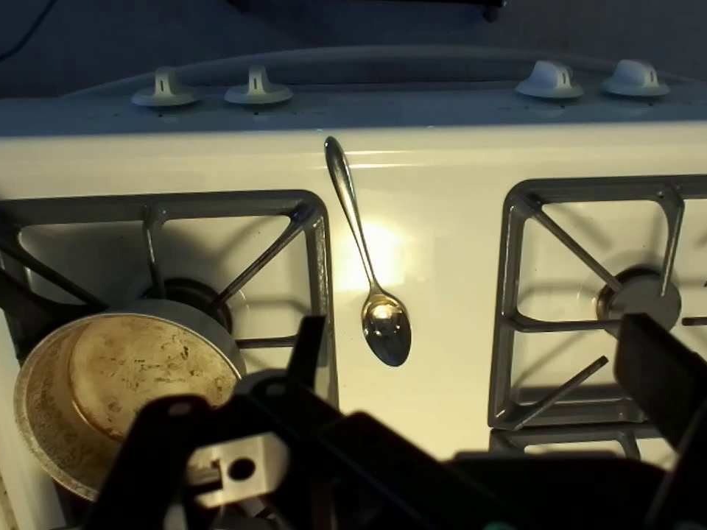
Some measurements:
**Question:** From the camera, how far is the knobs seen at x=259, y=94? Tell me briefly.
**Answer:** From where the picture was taken, the knobs seen at x=259, y=94 is about 17 inches away.

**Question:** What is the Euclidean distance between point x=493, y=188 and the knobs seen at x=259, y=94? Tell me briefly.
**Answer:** Measured in 3D, the distance from point x=493, y=188 to the knobs seen at x=259, y=94 is 8 inches.

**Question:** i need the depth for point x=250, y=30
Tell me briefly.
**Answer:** The range from the camera to point x=250, y=30 is 41 inches.

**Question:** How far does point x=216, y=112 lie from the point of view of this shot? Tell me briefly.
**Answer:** The distance from the camera to point x=216, y=112 is 17 inches.

